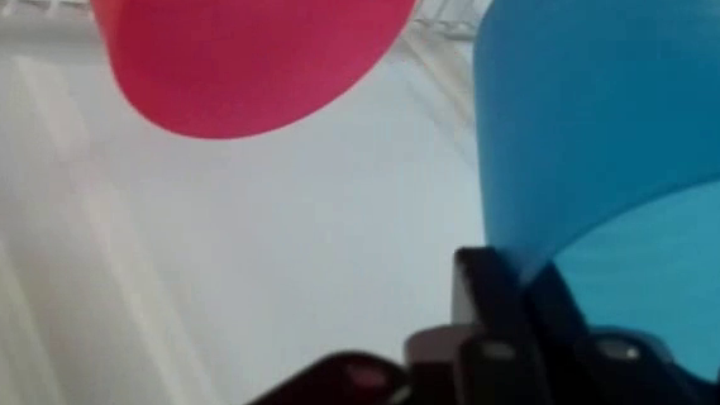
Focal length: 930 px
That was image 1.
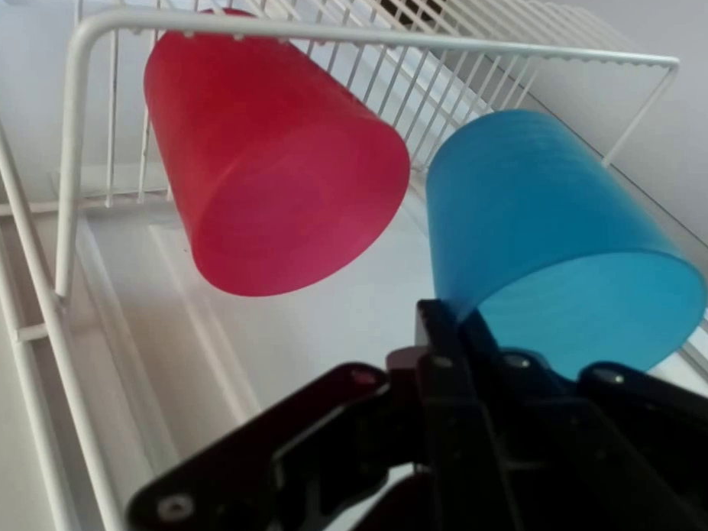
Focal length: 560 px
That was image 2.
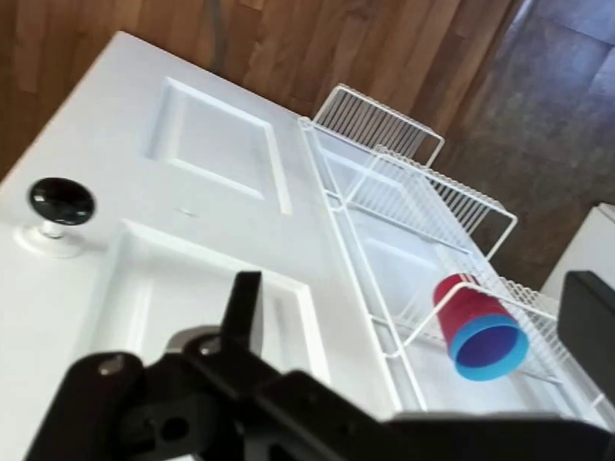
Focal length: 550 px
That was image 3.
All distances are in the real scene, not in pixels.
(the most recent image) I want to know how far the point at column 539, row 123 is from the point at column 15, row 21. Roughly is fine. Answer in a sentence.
From the point at column 539, row 123 to the point at column 15, row 21 it is 1.24 meters.
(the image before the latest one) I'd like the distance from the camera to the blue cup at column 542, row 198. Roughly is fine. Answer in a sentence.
The z-distance from the camera to the blue cup at column 542, row 198 is 0.16 meters.
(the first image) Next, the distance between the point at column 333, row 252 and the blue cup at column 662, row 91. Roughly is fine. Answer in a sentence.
The Euclidean distance from the point at column 333, row 252 to the blue cup at column 662, row 91 measures 0.17 meters.
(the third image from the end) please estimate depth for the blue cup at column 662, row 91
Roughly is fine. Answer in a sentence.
The blue cup at column 662, row 91 lies at roughly 0.15 meters from the camera.
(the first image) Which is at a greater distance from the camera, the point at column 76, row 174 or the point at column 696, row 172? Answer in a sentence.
Depth comparison of the point at column 76, row 174 and the point at column 696, row 172: the farther is the point at column 76, row 174.
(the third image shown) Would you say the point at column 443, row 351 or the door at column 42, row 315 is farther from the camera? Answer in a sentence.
Of the point at column 443, row 351 and the door at column 42, row 315, the camera is farther from the point at column 443, row 351.
